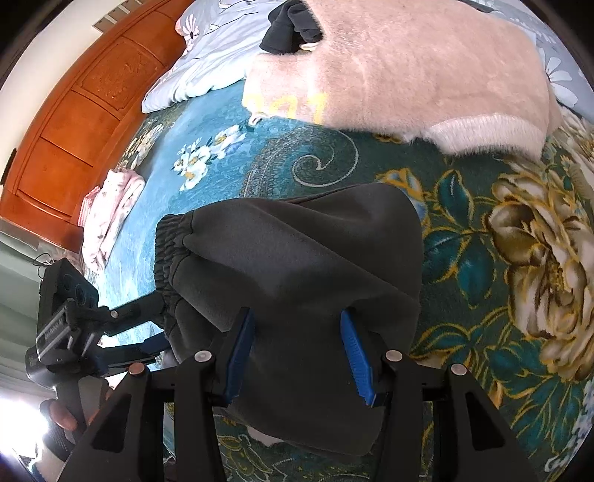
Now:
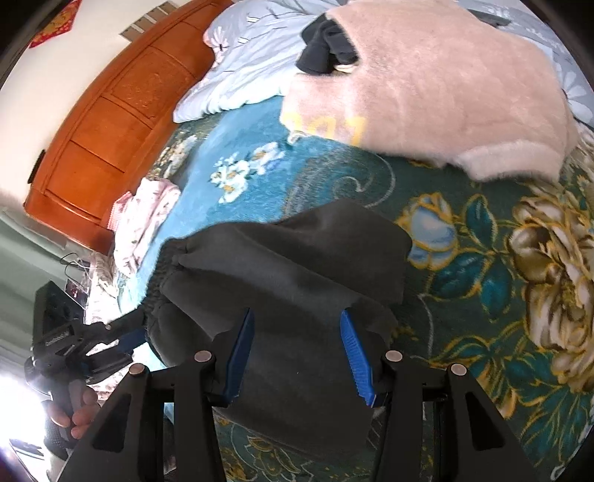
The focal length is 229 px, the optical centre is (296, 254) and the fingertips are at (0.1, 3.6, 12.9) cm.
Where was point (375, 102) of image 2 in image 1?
[339, 77]
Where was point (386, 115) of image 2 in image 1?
[350, 90]
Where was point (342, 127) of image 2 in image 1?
[304, 105]
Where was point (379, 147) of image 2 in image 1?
[342, 122]
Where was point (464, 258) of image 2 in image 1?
[438, 237]
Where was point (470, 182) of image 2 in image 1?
[442, 158]
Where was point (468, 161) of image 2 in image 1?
[440, 135]
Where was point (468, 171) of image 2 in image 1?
[440, 145]
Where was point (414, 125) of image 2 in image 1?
[380, 98]
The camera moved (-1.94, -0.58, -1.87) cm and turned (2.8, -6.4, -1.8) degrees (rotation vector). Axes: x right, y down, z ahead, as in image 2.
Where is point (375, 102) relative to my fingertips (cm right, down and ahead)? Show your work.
In image 1: (339, 77)
Lens distortion: too large to triangulate
Depth ≈ 22.7 cm
Right of the camera ≈ 10.0 cm
Down from the camera ≈ -19.1 cm
Offset = (right, down, depth) - fingertips = (10.0, -19.1, 22.7) - (0.1, 3.6, 12.9) = (9.9, -22.7, 9.8) cm
Between the fingers? no
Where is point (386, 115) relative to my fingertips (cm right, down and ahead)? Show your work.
In image 1: (350, 90)
Lens distortion: too large to triangulate
Depth ≈ 22.5 cm
Right of the camera ≈ 11.0 cm
Down from the camera ≈ -17.1 cm
Offset = (right, down, depth) - fingertips = (11.0, -17.1, 22.5) - (0.1, 3.6, 12.9) = (10.9, -20.7, 9.6) cm
Between the fingers? no
